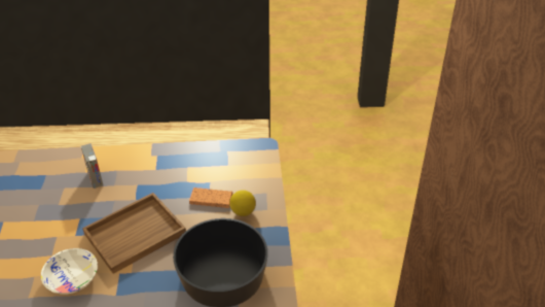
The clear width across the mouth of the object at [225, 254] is 12.2 cm.
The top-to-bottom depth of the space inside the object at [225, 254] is 4.2 cm.
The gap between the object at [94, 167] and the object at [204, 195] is 15.1 cm.
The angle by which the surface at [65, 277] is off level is 0°.
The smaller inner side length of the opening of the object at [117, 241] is 8.7 cm.
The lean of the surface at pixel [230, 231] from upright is 9°.
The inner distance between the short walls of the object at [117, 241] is 11.4 cm.
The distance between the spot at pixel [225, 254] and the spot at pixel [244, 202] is 8.4 cm.
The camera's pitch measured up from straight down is 50°.
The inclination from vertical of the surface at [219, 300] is 10°.
